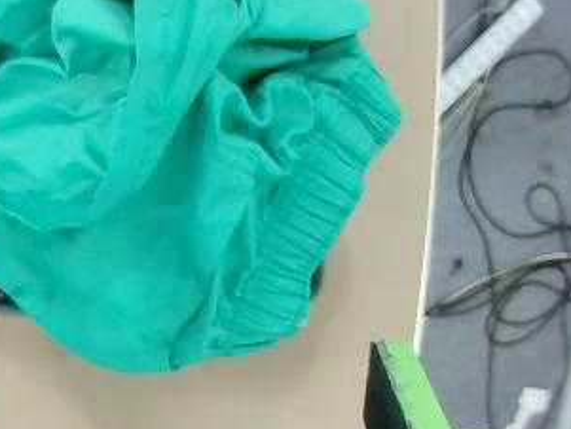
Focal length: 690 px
**Camera-to-spot at pixel (128, 344) range? Give it in cm. Leave out the unit.**
36.2

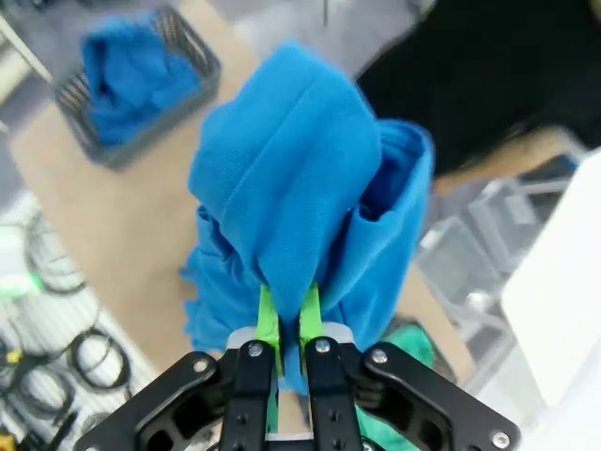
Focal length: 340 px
**Camera-to-spot at pixel (459, 247) range? Give it in cm. Leave out the unit.**
173.8

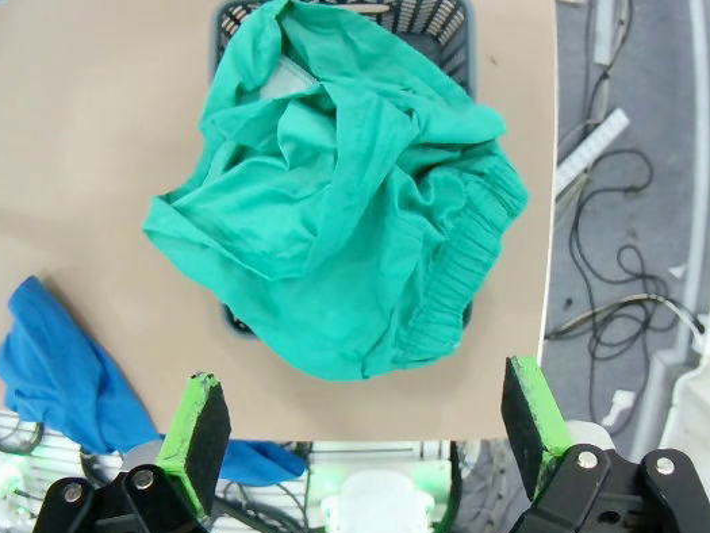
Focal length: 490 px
**Camera-to-spot at pixel (356, 134) range? Give it in cm. Leave out the unit.**
25.5

